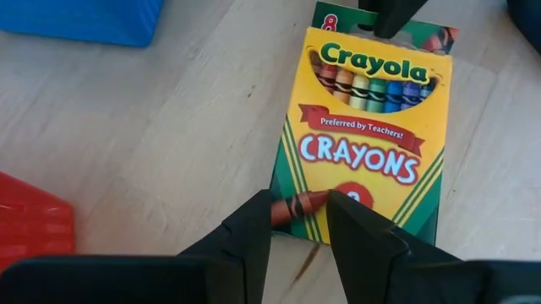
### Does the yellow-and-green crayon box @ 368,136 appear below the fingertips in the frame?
no

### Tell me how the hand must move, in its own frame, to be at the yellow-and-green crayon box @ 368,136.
3.1 cm to the right; 2.3 cm up; 1.7 cm forward

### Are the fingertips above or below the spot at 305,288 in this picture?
above

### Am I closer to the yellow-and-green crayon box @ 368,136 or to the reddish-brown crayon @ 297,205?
the reddish-brown crayon

